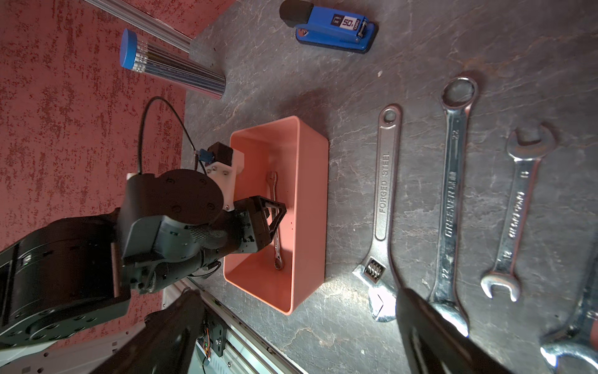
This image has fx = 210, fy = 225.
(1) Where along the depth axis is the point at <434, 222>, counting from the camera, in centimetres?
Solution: 23.6 centimetres.
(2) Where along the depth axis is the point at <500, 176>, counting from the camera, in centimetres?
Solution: 20.3 centimetres.
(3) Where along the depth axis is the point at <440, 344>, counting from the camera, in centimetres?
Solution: 6.7 centimetres.
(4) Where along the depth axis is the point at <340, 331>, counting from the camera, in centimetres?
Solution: 30.2 centimetres.
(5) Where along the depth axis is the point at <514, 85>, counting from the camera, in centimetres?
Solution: 19.9 centimetres.
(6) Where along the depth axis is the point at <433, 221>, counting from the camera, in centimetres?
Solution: 23.6 centimetres.
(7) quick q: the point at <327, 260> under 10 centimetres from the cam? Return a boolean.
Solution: False
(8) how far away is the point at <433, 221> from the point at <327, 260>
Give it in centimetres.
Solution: 15.4 centimetres.
